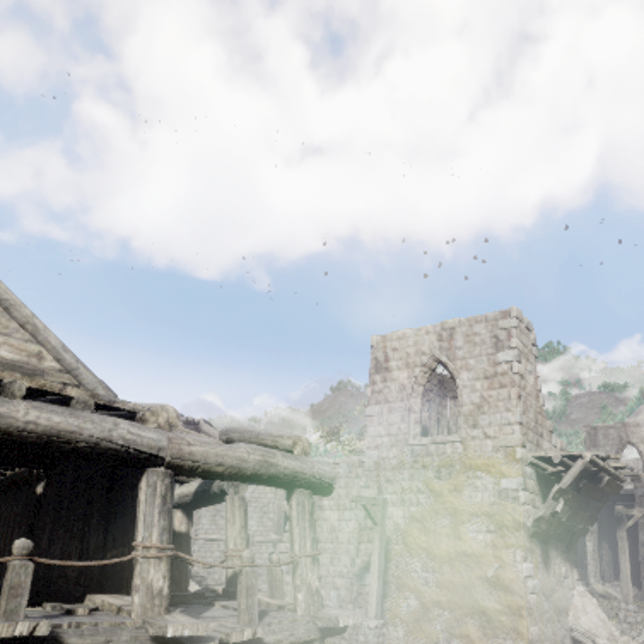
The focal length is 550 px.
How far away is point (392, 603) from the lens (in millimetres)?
17001

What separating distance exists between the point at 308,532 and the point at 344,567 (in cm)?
1338

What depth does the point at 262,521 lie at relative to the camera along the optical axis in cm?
2806

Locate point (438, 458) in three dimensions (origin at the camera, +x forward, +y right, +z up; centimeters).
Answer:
(1791, 401, -473)

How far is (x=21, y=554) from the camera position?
6098 millimetres

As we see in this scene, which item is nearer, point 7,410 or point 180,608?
point 7,410

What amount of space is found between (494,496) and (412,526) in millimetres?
3077

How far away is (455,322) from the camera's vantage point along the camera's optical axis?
19520 mm

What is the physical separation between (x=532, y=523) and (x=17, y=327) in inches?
538

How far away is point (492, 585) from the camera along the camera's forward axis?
15.2 meters

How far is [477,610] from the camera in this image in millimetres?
15175

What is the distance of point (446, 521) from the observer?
16.9m

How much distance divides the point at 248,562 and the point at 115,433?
2.50m

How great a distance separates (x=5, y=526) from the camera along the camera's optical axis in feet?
46.1

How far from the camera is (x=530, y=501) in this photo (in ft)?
53.0

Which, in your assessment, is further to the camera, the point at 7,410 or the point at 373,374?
the point at 373,374

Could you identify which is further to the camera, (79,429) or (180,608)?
(180,608)

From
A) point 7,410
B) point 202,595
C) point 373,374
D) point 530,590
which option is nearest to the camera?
point 7,410

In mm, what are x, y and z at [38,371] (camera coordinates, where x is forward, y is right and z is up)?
(9127, -4328, -845)

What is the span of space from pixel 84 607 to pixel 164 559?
1.27 meters

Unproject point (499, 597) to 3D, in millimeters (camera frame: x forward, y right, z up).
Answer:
(14916, 5233, -8125)

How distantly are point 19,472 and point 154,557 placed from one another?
878 centimetres

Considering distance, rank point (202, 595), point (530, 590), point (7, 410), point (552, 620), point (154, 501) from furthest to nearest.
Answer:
point (552, 620)
point (530, 590)
point (202, 595)
point (154, 501)
point (7, 410)
